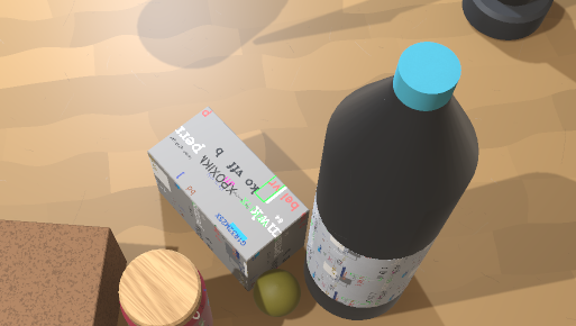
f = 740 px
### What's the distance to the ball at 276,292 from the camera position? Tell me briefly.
About 593 mm from the camera.

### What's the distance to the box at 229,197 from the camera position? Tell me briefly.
About 583 mm from the camera.

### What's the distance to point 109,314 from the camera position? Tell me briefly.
About 583 mm from the camera.

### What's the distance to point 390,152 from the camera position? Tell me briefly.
About 396 mm from the camera.

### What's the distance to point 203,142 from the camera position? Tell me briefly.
About 604 mm from the camera.

